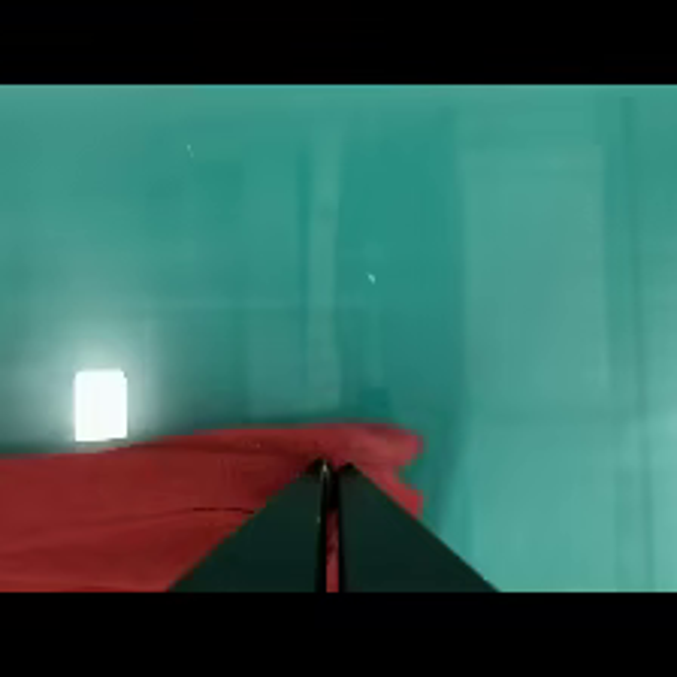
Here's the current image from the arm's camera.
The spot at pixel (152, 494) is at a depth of 22.9 centimeters.
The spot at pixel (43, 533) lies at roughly 22.7 centimeters from the camera.
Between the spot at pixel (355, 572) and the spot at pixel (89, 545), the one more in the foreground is the spot at pixel (355, 572).
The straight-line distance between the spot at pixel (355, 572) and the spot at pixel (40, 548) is 14.8 centimeters.
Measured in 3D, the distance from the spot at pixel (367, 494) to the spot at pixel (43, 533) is 12.9 centimeters.
